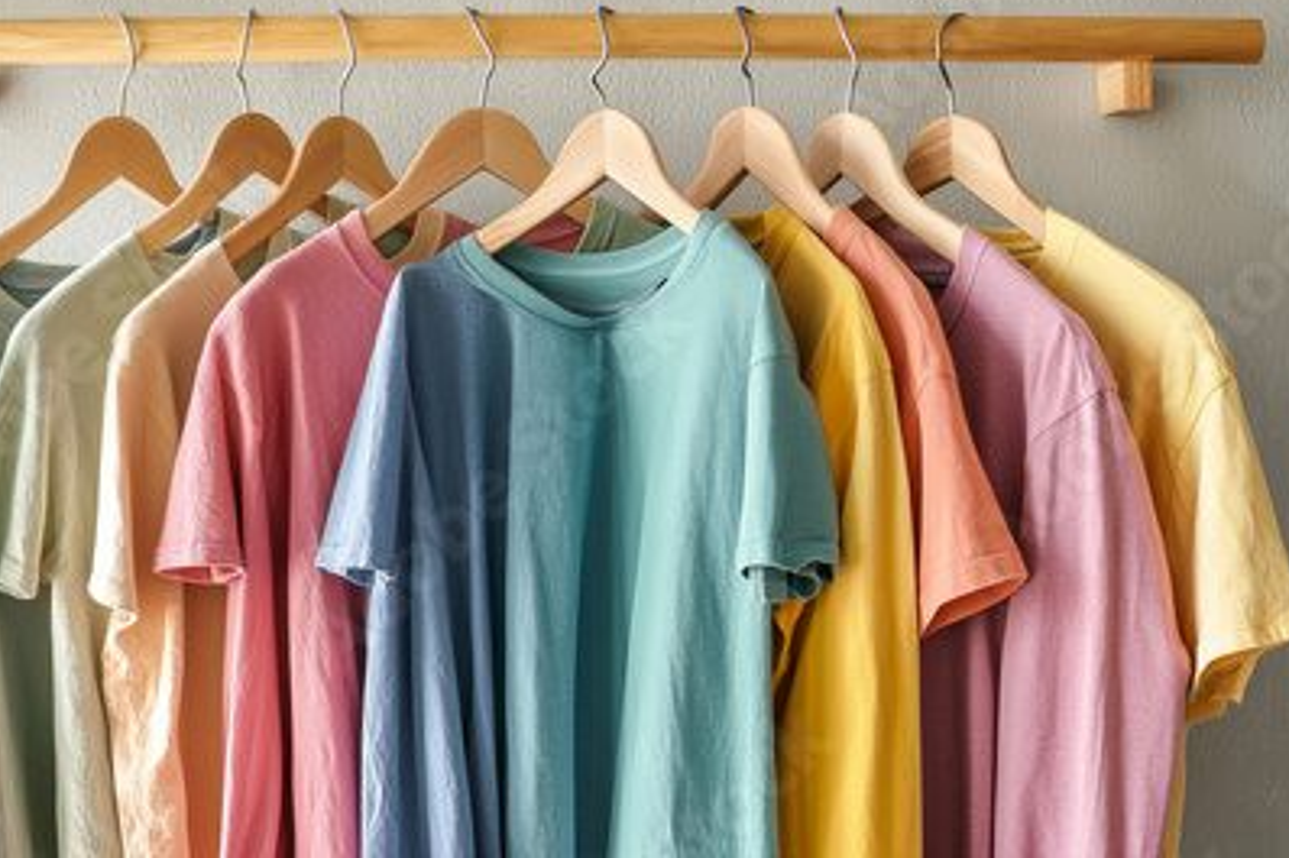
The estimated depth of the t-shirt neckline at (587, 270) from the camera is 151.1cm.
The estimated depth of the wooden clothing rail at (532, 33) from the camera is 161.2cm.
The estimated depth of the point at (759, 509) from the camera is 134.8cm.
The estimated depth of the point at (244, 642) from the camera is 142.3cm.
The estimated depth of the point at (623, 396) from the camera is 147.5cm.
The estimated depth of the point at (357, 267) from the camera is 149.5cm.
